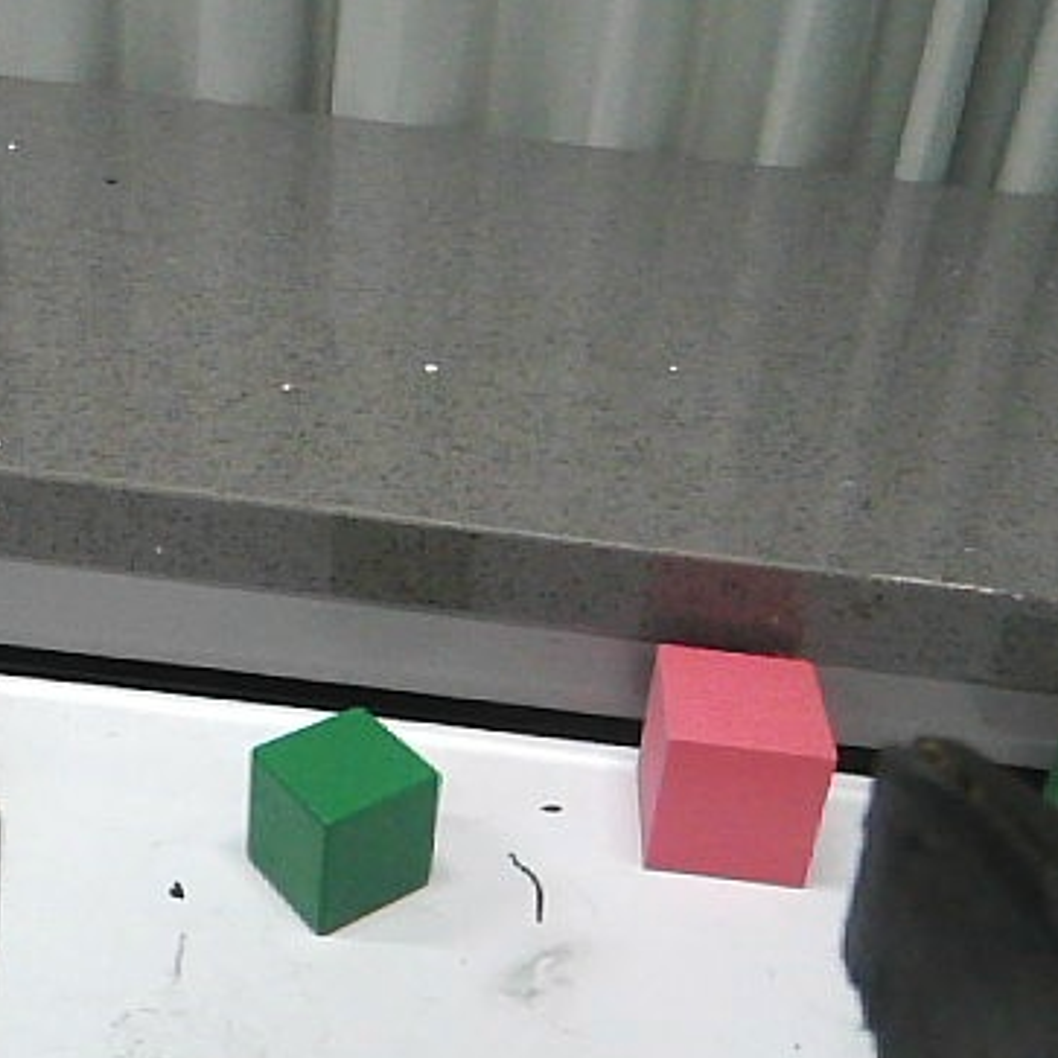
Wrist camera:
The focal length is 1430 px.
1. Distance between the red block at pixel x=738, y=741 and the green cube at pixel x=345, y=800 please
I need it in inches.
5.5
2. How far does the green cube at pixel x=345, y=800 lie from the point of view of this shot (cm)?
47.4
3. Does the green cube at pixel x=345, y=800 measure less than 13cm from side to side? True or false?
true
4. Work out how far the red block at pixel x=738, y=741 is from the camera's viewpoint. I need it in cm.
50.4
